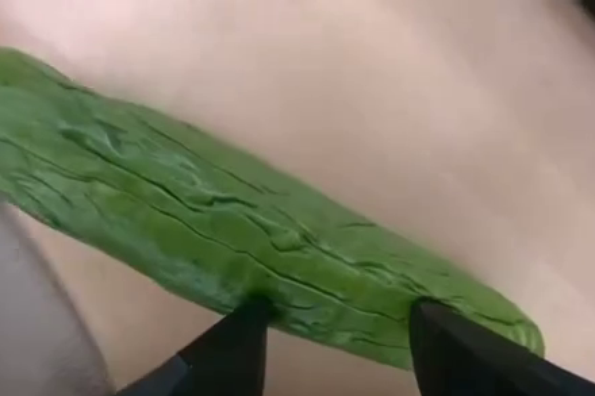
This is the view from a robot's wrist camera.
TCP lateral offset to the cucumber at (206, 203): Left 3.2 centimetres
